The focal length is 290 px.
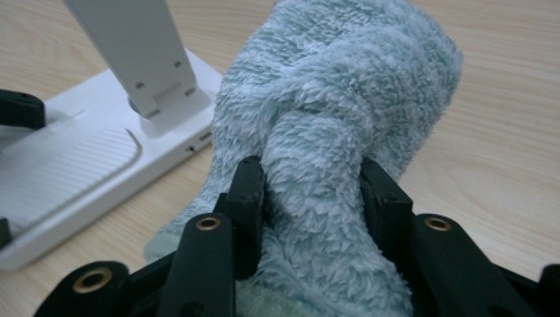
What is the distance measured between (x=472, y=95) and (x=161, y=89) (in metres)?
0.20

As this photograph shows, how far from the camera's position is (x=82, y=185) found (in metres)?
0.17

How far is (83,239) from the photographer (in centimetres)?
16.3

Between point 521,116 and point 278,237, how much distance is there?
0.19 metres

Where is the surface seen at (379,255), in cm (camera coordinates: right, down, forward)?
(2.5, 2.4, 7.1)

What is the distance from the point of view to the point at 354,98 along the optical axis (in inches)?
3.36

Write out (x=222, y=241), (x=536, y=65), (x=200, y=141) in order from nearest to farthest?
(x=222, y=241), (x=200, y=141), (x=536, y=65)

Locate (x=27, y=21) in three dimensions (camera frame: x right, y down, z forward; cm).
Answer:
(-29.0, -15.7, 32.8)

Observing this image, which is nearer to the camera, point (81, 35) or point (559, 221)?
point (559, 221)

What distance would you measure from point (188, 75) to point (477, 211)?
0.582 feet

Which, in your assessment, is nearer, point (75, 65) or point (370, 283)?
point (370, 283)

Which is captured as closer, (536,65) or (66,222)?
(66,222)

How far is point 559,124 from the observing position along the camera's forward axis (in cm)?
17.8

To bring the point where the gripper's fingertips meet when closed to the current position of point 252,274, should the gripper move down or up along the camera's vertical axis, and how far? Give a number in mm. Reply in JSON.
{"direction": "down", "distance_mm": 23}

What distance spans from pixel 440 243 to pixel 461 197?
115 mm

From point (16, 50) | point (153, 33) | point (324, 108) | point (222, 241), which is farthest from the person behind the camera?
point (16, 50)

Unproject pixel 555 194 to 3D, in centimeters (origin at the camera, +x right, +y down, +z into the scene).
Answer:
(14.7, 2.0, 15.2)

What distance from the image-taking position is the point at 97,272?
0.06 metres

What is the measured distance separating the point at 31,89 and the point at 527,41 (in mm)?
418

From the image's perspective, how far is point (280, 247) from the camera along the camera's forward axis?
7.8 centimetres

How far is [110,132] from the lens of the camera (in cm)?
18.8

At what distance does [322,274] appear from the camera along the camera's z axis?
0.230 feet

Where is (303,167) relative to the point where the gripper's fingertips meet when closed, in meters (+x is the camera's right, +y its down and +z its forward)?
(-0.002, -0.004, -0.033)

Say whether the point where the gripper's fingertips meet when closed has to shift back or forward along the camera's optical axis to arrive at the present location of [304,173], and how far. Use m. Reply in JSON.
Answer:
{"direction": "back", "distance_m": 0.033}

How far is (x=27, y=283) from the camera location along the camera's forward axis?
0.497ft

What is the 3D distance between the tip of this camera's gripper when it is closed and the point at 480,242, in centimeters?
10.2

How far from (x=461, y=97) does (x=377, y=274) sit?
18.2 centimetres
